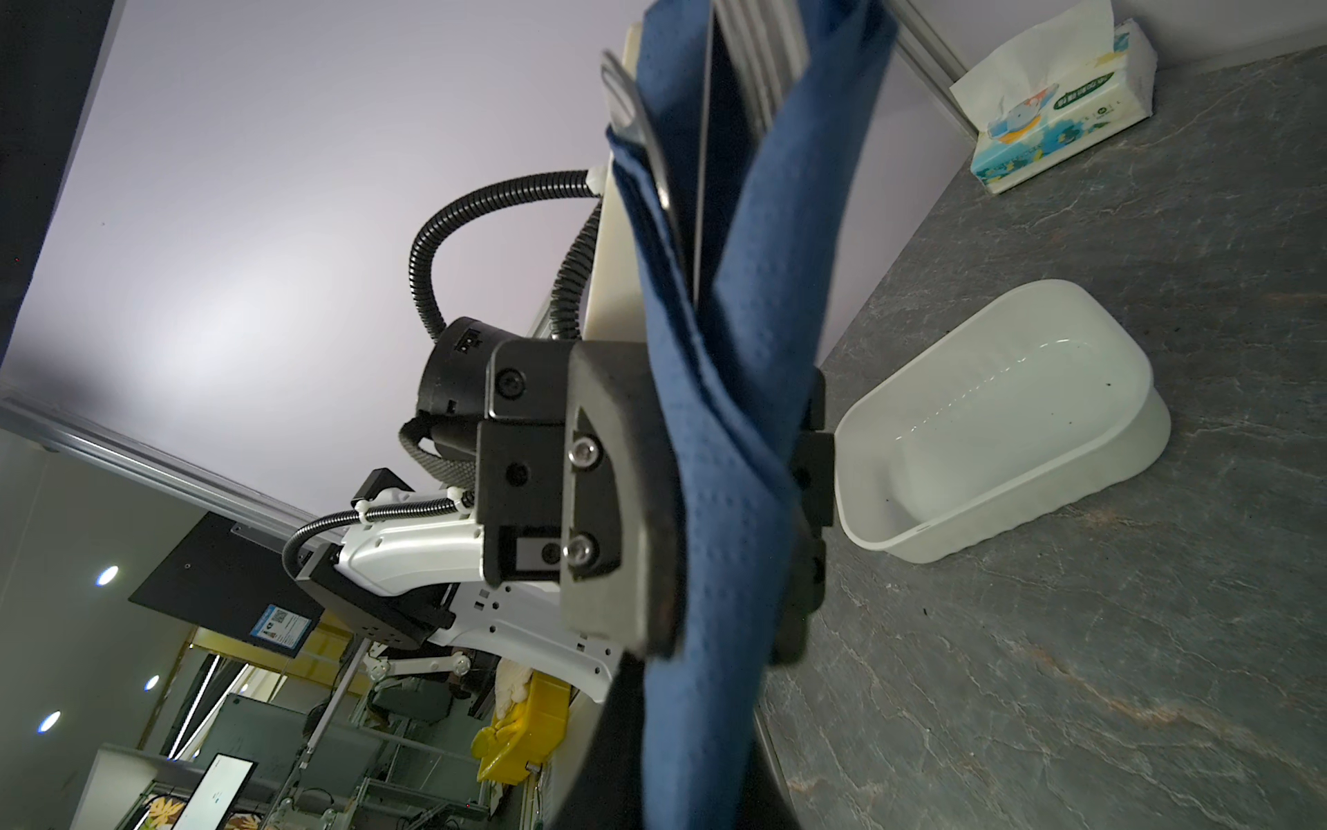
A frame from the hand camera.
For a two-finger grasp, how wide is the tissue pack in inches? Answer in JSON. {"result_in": 2.8}
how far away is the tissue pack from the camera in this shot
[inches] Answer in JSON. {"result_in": 17.3}
